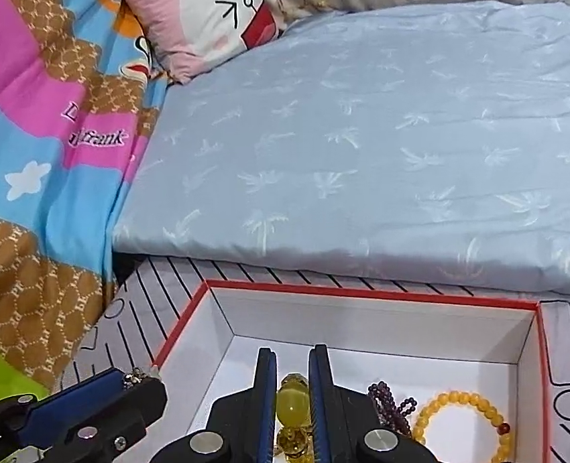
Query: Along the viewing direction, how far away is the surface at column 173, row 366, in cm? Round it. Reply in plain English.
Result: Depth: 26 cm.
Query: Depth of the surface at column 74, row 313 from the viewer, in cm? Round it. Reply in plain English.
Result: That's 41 cm.
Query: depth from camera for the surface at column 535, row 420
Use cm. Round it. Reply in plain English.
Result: 17 cm or so.
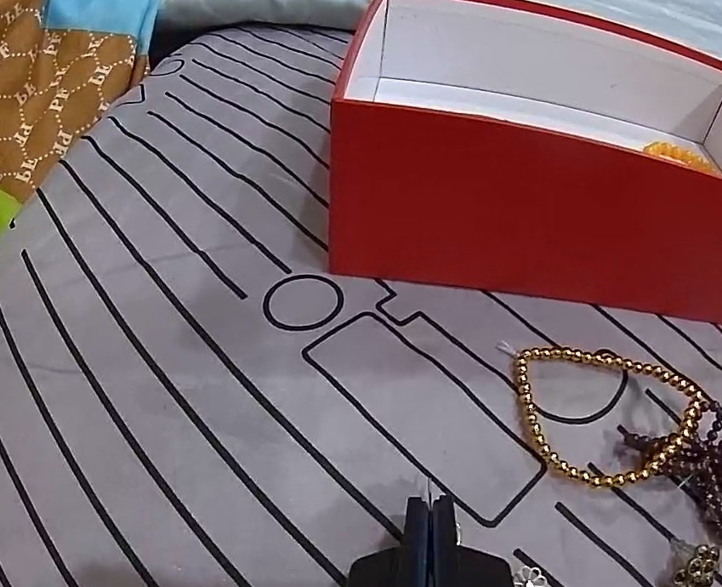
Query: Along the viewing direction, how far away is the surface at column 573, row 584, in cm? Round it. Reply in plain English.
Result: Depth: 11 cm.
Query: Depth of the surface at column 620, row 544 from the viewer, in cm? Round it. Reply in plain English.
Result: That's 12 cm.
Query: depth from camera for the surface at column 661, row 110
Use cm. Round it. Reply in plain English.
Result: 29 cm or so.
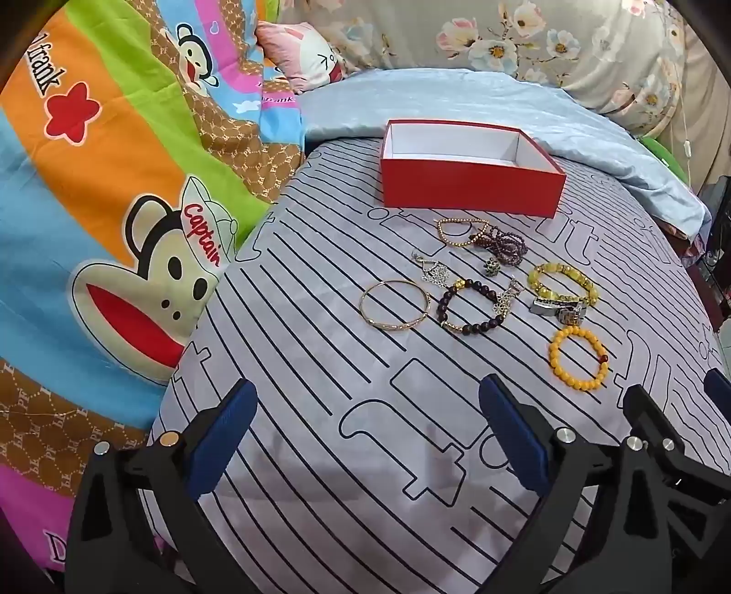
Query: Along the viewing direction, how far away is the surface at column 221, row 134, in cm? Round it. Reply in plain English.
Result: Depth: 37 cm.
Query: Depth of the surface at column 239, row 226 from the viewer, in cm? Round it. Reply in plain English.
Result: That's 34 cm.
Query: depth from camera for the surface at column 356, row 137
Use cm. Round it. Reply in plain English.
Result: 50 cm or so.
